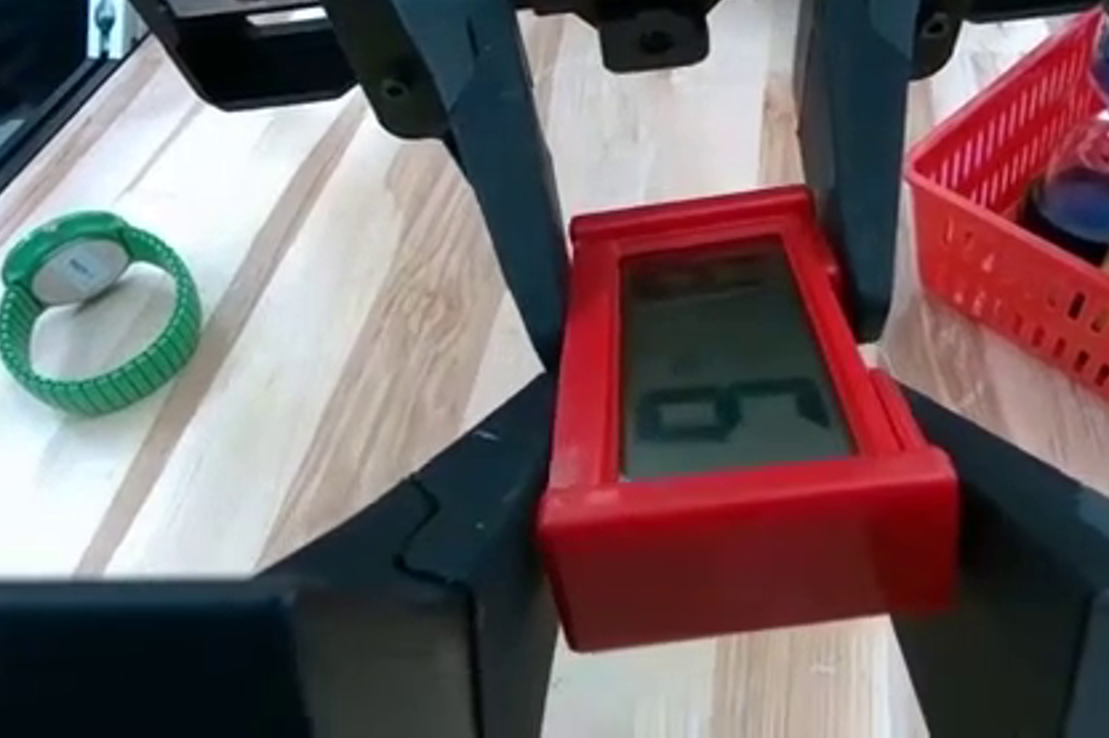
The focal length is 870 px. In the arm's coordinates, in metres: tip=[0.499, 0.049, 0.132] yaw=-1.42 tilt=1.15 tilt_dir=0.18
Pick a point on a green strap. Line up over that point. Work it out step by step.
Green strap: at (86, 395)
Spot straight below the gripper: (718, 411)
Gap right in the picture ≈ -0.195 m
Gap up in the picture ≈ 0.102 m
Picture right, in the arm's axes = (cos(yaw), sin(yaw)) = (cos(-1.42), sin(-1.42)) = (0.150, -0.989)
Picture up, in the arm's axes = (-sin(yaw), cos(yaw)) = (0.989, 0.150)
Move = gap right × picture right + gap up × picture up = -0.195 × (0.150, -0.989) + 0.102 × (0.989, 0.150) = (0.072, 0.208) m
New position = tip + move = (0.499, 0.049) + (0.072, 0.208) = (0.571, 0.257) m
Distance to move = √(0.072² + 0.208²) = 0.220 m
Lined up already (within 0.02 m)? 0.220 ≥ 0.02, so no
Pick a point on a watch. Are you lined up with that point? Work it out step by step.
Watch: at (67, 259)
Spot straight below the gripper: (718, 411)
Gap right in the picture ≈ -0.216 m
Gap up in the picture ≈ 0.150 m
Picture right, in the arm's axes = (cos(yaw), sin(yaw)) = (cos(-1.42), sin(-1.42)) = (0.150, -0.989)
Picture up, in the arm's axes = (-sin(yaw), cos(yaw)) = (0.989, 0.150)
Move = gap right × picture right + gap up × picture up = -0.216 × (0.150, -0.989) + 0.150 × (0.989, 0.150) = (0.116, 0.236) m
New position = tip + move = (0.499, 0.049) + (0.116, 0.236) = (0.615, 0.285) m
Distance to move = √(0.116² + 0.236²) = 0.263 m
Lined up (within 0.02 m)? 0.263 ≥ 0.02, so no
